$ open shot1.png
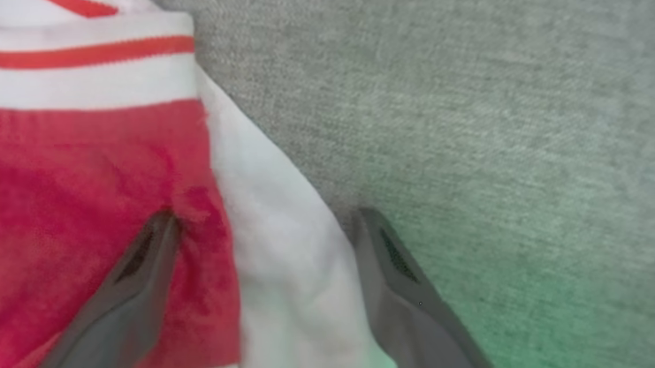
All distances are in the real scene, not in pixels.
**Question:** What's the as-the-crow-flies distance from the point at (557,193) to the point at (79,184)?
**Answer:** 0.103 m

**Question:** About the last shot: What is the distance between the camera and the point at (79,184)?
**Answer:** 0.095 m

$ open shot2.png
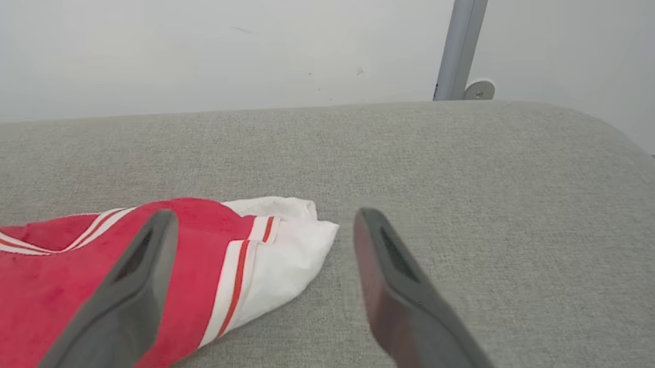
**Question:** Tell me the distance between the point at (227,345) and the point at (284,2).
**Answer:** 0.409 m

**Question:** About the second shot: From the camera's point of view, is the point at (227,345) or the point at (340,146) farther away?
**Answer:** the point at (340,146)

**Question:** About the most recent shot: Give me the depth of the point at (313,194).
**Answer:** 0.318 m

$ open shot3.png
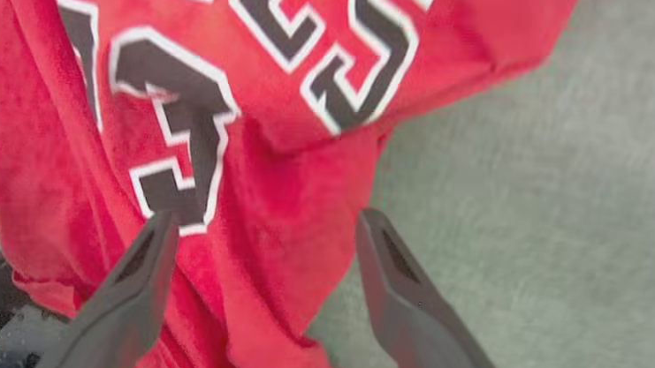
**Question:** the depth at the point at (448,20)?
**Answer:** 0.124 m

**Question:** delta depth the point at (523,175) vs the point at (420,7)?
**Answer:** 0.031 m

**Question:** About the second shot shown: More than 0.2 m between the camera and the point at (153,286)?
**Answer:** no

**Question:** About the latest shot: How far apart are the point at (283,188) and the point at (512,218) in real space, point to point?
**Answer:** 0.077 m

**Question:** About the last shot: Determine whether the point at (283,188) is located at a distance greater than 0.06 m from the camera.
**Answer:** yes

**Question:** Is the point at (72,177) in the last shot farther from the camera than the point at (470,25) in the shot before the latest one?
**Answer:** no

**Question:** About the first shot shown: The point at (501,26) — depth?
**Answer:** 0.094 m

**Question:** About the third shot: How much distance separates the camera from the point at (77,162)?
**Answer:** 0.154 m

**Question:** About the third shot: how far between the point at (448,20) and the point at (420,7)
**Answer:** 0.009 m

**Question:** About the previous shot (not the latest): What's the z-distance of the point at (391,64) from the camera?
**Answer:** 0.581 m

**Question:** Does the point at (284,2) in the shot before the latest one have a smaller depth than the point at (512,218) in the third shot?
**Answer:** no

